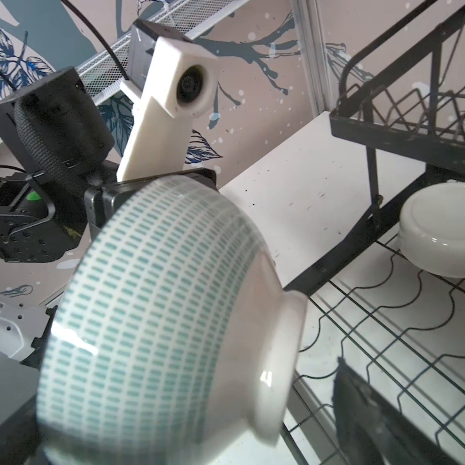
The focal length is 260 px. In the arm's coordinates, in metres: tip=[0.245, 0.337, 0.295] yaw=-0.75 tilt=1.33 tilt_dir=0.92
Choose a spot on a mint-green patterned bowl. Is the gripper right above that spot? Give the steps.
Mint-green patterned bowl: at (128, 407)
Going straight down, the gripper lands at: (205, 377)
Gap right in the picture ≈ -0.008 m
Gap up in the picture ≈ -0.017 m
Picture right, in the arm's axes = (cos(yaw), sin(yaw)) = (cos(-0.75), sin(-0.75)) = (0.732, -0.682)
Picture up, in the arm's axes = (-sin(yaw), cos(yaw)) = (0.682, 0.732)
Move = gap right × picture right + gap up × picture up = -0.008 × (0.732, -0.682) + (-0.017) × (0.682, 0.732) = (-0.017, -0.007) m
Goal = tip + move = (0.245, 0.337) + (-0.017, -0.007) = (0.228, 0.330) m
Distance to move = √((-0.017)² + (-0.007)²) = 0.018 m
Lined up (within 0.02 m)? 0.018 < 0.02, so yes
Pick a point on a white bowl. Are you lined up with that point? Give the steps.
White bowl: at (459, 220)
Going straight down, the gripper lands at: (205, 377)
Gap right in the picture ≈ 0.230 m
Gap up in the picture ≈ 0.188 m
Picture right, in the arm's axes = (cos(yaw), sin(yaw)) = (cos(-0.75), sin(-0.75)) = (0.732, -0.682)
Picture up, in the arm's axes = (-sin(yaw), cos(yaw)) = (0.682, 0.732)
Move = gap right × picture right + gap up × picture up = 0.230 × (0.732, -0.682) + 0.188 × (0.682, 0.732) = (0.297, -0.019) m
Goal = tip + move = (0.245, 0.337) + (0.297, -0.019) = (0.542, 0.318) m
Distance to move = √(0.297² + (-0.019)²) = 0.298 m
Lined up (within 0.02 m)? 0.298 ≥ 0.02, so no
